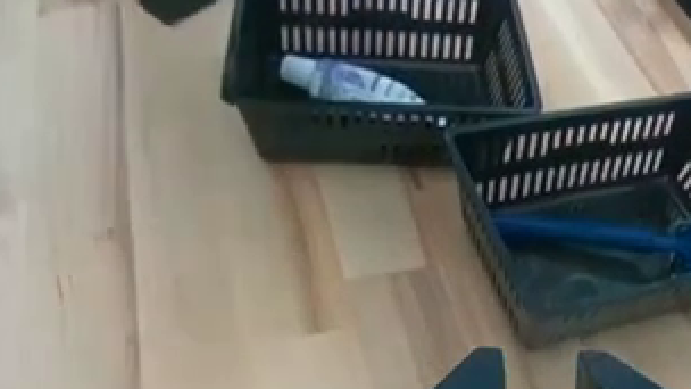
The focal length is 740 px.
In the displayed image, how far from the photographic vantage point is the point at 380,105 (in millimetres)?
367

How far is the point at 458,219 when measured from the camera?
1.258ft

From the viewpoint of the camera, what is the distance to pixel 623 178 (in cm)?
39.4

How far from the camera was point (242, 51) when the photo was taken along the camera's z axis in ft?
1.294

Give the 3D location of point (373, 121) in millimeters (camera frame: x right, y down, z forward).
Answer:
(16, -36, 379)

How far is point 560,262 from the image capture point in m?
0.363

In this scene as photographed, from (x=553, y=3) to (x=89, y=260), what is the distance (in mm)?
351

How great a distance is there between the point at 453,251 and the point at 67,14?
283 millimetres

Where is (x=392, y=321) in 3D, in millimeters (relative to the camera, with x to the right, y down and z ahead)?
(22, 59, 341)

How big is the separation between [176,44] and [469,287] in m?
0.238

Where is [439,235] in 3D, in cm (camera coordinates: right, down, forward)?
(4.9, 2.1, 37.6)

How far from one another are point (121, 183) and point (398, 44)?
0.178 metres

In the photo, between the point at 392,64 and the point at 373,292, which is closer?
the point at 373,292

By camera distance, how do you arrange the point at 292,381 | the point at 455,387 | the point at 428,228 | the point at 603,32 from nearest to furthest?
the point at 455,387 < the point at 292,381 < the point at 428,228 < the point at 603,32

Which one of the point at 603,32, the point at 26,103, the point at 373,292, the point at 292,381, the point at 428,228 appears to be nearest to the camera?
the point at 292,381

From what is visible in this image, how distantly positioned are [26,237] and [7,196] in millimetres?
29

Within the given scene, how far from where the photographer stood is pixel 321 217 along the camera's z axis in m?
0.384

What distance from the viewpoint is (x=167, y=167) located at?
40.5cm

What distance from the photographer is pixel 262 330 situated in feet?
1.112

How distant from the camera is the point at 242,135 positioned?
422 millimetres

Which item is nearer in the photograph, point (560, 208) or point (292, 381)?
point (292, 381)

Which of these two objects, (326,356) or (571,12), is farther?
(571,12)

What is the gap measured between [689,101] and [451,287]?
164mm
